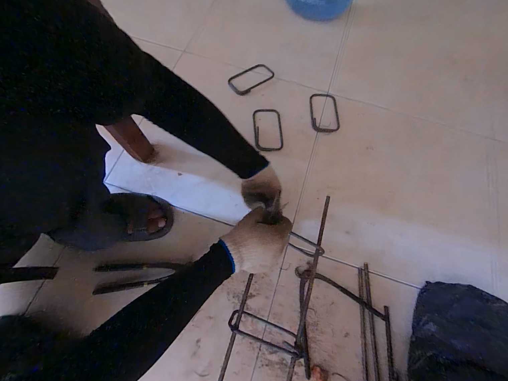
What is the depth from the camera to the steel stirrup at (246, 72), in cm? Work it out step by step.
Opposite edges: (231, 89), (271, 69)
Physical size parallel to the image plane ~ 14.3 cm
Size in pixels = sqrt((271 - 231)**2 + (89 - 69)**2) = 45 px
Focal length ~ 220 px
Distance = focal length * physical size / size in pixels = 220 * 14.3 / 45 = 69.9 cm
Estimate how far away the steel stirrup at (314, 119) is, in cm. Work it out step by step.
Opposite edges: (324, 93), (324, 133)
Physical size parallel to the image plane ~ 12.2 cm
Size in pixels = 133 - 93 = 40 px
Distance = focal length * physical size / size in pixels = 220 * 12.2 / 40 = 67.1 cm
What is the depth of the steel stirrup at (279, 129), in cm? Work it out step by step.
Opposite edges: (267, 108), (267, 152)
Physical size parallel to the image plane ~ 12.6 cm
Size in pixels = 152 - 108 = 44 px
Distance = focal length * physical size / size in pixels = 220 * 12.6 / 44 = 63.0 cm
